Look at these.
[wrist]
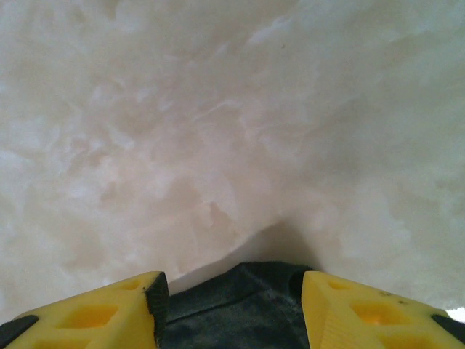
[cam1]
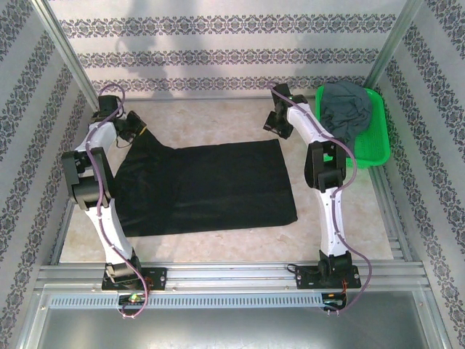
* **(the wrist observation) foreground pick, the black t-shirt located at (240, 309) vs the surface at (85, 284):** black t-shirt located at (240, 309)
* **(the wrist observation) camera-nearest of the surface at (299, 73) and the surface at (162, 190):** surface at (299, 73)
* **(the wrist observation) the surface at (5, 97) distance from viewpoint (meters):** 0.15
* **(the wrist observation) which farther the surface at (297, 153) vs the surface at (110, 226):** surface at (110, 226)
